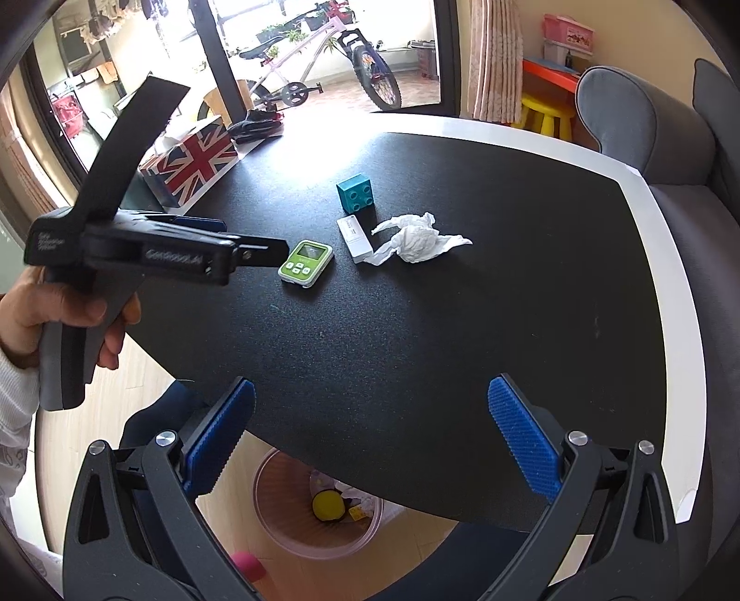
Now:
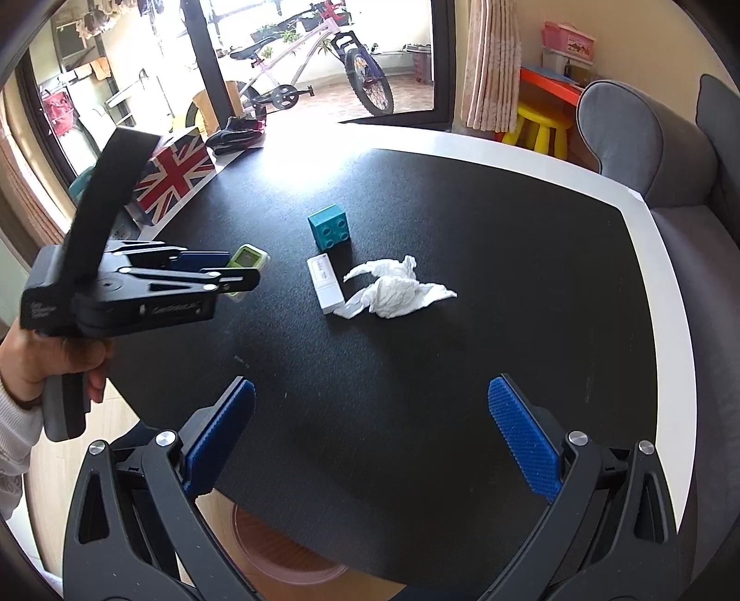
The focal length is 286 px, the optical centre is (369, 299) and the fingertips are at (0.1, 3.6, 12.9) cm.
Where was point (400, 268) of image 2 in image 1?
[422, 220]
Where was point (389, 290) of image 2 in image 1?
[414, 236]
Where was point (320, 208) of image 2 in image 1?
[346, 178]
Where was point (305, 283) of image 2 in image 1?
[336, 239]
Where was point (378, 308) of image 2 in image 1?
[404, 252]
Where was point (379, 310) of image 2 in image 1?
[405, 254]
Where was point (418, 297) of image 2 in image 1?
[438, 246]
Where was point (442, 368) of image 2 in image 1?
[463, 303]
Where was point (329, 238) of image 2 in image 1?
[356, 202]
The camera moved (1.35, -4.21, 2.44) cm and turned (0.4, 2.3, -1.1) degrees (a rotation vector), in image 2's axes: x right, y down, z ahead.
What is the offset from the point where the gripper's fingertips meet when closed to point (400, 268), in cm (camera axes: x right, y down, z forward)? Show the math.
Match in image 1: (422, 220)
Lens distortion: too large to triangulate
Estimated depth ~ 21.2 cm
Right of the camera = (x - centre x) * depth / focal length = (400 - 369) * 21.2 / 286 = 2.3 cm
Down from the camera = (y - centre y) * depth / focal length = (268 - 299) * 21.2 / 286 = -2.3 cm
From the fingertips = (right, down, depth) - fingertips = (2.3, -2.3, 21.2) - (0.1, 3.6, 12.9) = (2.2, -5.9, 8.3) cm
Would closing now pinch that exact spot? no
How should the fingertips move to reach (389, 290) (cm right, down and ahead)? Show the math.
Match in image 1: (414, 236)
Lens distortion: small
With the camera's turn undone = (414, 236) rotated by (-0.4, -2.3, 1.1) degrees = (403, 239)
Shift in y = 239 - 290 = -51 px
Pixels from centre = 239 - 299 = -60 px
Depth = (focal length * move down - pixels from centre * move ahead) / shift = (286 * (-4.21) - (-60) * 2.44) / (-51) = (-1204.06 - (-146.4)) / (-51) = -1057.66 / (-51) = 20.7 cm
Right of the camera = (x - centre x) * depth / focal length = (389 - 369) * 20.7 / 286 = 1.4 cm
Down from the camera = (y - centre y) * depth / focal length = (290 - 299) * 20.7 / 286 = -0.7 cm
From the fingertips = (right, down, depth) - fingertips = (1.4, -0.7, 20.7) - (0.1, 3.6, 12.9) = (1.3, -4.3, 7.8) cm
Would closing now pinch that exact spot? no
